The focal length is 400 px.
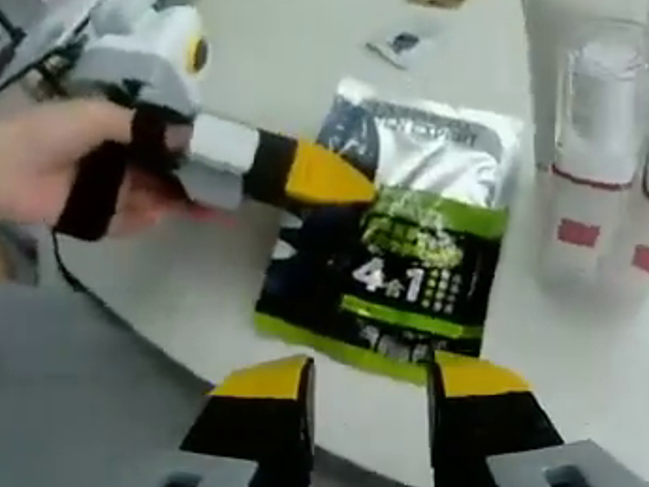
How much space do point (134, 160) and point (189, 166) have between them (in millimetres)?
39

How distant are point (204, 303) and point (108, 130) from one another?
116 mm

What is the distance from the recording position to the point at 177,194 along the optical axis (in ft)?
0.693

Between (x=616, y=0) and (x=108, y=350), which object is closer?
(x=616, y=0)

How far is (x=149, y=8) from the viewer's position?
18.5 cm

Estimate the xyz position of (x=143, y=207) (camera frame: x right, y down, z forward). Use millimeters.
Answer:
(-105, -17, 213)

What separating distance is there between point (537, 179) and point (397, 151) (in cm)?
8.1

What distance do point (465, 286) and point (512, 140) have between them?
0.097 m

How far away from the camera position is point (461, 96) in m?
0.242

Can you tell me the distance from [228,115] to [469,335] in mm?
268

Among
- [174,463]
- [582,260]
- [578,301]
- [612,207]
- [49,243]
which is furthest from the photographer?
[49,243]

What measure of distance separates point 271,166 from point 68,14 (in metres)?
0.523

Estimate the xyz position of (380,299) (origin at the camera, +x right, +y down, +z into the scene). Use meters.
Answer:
(0.027, 0.028, 0.192)

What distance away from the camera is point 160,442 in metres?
0.201

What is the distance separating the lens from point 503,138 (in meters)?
0.212

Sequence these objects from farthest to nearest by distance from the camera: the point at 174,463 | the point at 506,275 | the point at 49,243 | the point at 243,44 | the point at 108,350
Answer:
1. the point at 243,44
2. the point at 49,243
3. the point at 108,350
4. the point at 506,275
5. the point at 174,463

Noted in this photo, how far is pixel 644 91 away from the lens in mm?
68

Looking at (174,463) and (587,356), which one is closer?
(174,463)

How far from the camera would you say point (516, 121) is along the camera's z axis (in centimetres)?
21.5

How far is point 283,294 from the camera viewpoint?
8.47 inches

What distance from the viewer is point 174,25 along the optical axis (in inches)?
7.45

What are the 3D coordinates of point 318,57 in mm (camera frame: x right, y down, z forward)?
(-8, -164, 326)

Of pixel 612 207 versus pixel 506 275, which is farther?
pixel 506 275
